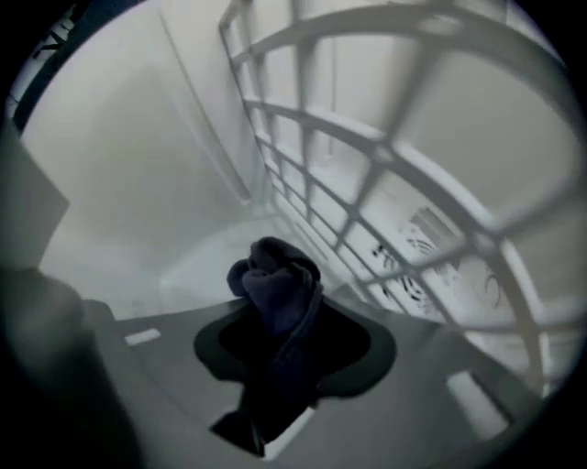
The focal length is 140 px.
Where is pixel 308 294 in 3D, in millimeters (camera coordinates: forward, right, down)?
(85, 9, 44)

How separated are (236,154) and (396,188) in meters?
0.18

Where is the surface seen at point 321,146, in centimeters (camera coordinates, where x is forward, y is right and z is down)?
(15.6, 3.3, -10.2)

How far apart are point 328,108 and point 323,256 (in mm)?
156

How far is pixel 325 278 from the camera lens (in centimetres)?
11.1

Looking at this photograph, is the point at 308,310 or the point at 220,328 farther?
the point at 308,310

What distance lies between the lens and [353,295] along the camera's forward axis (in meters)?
0.10

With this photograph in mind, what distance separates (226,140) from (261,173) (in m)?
0.05

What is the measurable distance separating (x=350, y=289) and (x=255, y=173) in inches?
5.63

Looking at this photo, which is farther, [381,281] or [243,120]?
[243,120]

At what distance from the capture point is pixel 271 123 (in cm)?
7.1

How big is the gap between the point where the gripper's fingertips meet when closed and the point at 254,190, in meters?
0.11

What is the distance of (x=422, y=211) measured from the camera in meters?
0.12

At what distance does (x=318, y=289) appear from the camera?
0.288ft

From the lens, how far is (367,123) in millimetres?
160

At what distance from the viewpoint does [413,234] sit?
11.0cm

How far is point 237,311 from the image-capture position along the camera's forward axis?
0.07m

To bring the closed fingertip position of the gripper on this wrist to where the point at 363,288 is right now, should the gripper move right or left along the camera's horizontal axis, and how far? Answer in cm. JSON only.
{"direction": "right", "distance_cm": 5.9}

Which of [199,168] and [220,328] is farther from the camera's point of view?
[199,168]

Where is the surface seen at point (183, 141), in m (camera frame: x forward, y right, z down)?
(0.077, -0.084, -0.066)

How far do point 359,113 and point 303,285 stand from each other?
0.21 m

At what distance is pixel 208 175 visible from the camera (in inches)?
4.26

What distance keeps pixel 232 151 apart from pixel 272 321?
13.6cm

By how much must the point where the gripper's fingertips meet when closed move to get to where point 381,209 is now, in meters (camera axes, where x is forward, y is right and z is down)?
(0.026, 0.098, -0.073)

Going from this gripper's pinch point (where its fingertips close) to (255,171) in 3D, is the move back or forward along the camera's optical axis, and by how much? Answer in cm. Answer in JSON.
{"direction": "forward", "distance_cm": 2.8}

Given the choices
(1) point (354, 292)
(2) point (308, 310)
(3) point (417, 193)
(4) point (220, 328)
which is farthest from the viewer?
(3) point (417, 193)

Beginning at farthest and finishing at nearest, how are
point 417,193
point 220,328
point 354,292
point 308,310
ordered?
1. point 417,193
2. point 354,292
3. point 308,310
4. point 220,328
